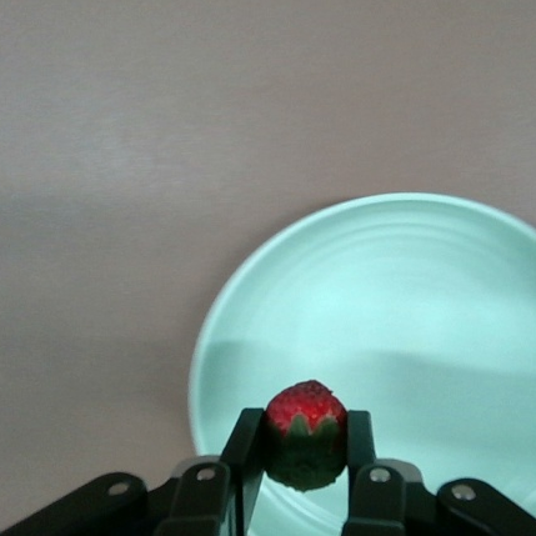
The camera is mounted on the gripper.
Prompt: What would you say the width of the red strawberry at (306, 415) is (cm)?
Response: About 2.5 cm, judging by the image.

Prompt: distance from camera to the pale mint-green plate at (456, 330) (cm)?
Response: It's roughly 23.8 cm from the lens.

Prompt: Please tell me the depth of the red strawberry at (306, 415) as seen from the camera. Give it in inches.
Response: Around 5.6 in.

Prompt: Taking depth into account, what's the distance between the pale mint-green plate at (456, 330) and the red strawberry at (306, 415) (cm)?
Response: That's roughly 11.8 cm.

